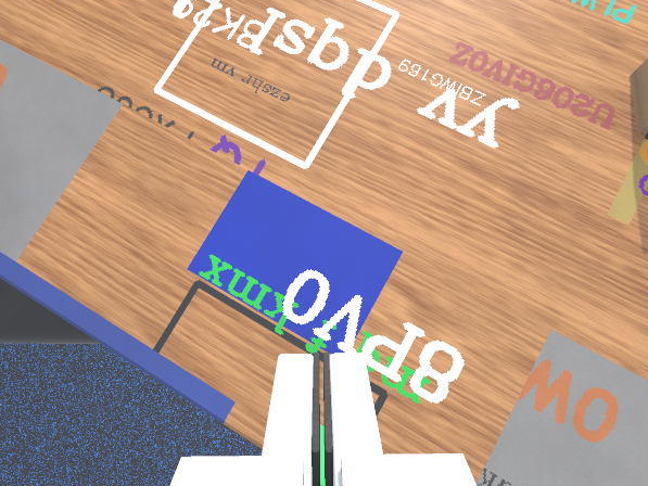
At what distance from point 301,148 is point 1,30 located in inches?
7.31

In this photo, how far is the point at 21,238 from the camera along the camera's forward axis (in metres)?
0.226

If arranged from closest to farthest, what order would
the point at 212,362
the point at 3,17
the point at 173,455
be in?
the point at 212,362 < the point at 3,17 < the point at 173,455

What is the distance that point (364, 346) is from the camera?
20.0 centimetres

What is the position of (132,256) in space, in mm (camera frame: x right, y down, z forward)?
(-92, 7, 219)

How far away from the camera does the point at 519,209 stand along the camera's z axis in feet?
0.681

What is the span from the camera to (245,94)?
0.232 metres

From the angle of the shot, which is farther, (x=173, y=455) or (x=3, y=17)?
(x=173, y=455)

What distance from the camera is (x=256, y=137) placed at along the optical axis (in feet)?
0.743

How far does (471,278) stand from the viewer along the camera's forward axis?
0.203m

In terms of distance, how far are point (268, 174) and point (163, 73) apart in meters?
0.082

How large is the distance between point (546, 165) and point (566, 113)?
0.028 metres

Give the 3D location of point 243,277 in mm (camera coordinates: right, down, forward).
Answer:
(-37, 16, 212)

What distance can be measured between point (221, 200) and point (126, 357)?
3.35 inches

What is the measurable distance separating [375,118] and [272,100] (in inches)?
2.06

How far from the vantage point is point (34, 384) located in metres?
0.999

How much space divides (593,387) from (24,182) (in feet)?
0.928

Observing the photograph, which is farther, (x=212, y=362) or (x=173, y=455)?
(x=173, y=455)

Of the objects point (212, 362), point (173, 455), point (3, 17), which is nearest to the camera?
point (212, 362)

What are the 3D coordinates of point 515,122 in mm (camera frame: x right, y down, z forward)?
(90, -57, 217)

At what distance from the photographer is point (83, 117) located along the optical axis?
238mm

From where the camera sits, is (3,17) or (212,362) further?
(3,17)

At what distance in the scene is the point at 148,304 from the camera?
21.3 centimetres
